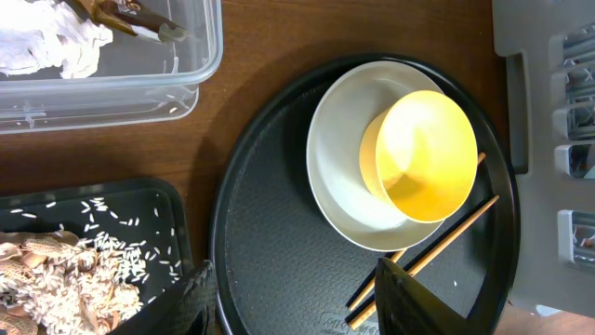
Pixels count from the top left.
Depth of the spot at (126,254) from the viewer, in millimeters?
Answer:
The spot at (126,254) sits about 235 millimeters away.
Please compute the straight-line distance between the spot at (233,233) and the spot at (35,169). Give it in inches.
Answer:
About 6.0 inches.
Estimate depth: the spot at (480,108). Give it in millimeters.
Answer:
348 millimeters from the camera.
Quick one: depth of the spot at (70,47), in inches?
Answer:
Approximately 8.3 inches.
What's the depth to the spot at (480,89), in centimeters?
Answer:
The camera is 37.6 centimeters from the spot at (480,89).
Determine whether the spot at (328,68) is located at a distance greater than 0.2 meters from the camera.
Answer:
Yes.
